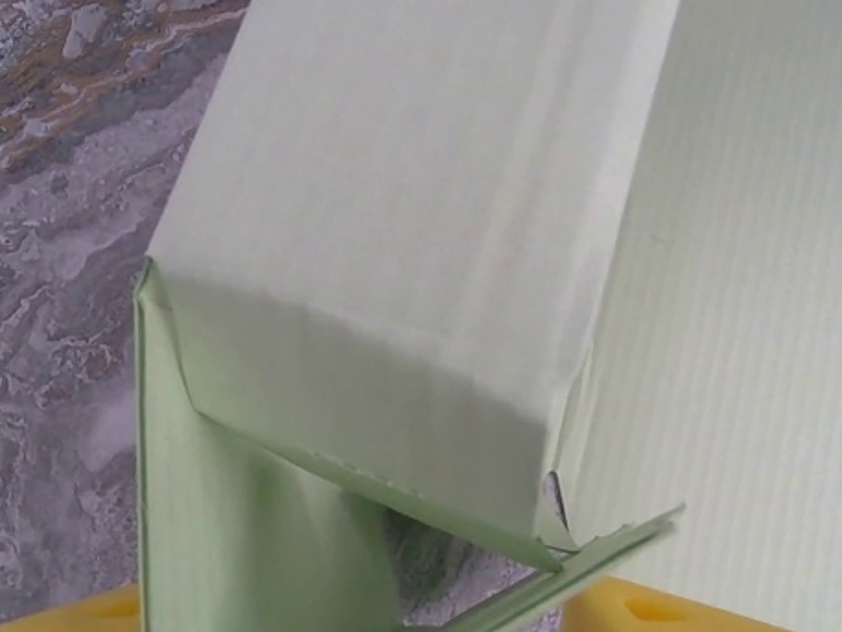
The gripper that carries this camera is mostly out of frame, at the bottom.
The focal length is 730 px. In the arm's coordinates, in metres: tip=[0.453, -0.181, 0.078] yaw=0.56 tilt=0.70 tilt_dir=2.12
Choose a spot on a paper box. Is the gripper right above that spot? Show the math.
Paper box: at (422, 179)
Going straight down, the gripper lands at: (383, 584)
Offset right in the picture ≈ 0.002 m
Offset up in the picture ≈ 0.040 m
Picture right, in the arm's axes = (cos(yaw), sin(yaw)) = (cos(0.56), sin(0.56)) = (0.847, 0.531)
Picture up, in the arm's axes = (-sin(yaw), cos(yaw)) = (-0.531, 0.847)
Move = offset right × picture right + offset up × picture up = 0.002 × (0.847, 0.531) + 0.040 × (-0.531, 0.847) = (-0.020, 0.035) m
New position = tip + move = (0.453, -0.181) + (-0.020, 0.035) = (0.433, -0.146) m
Distance to move = √((-0.020)² + 0.035²) = 0.040 m
Lined up (within 0.02 m)? 0.040 ≥ 0.02, so no
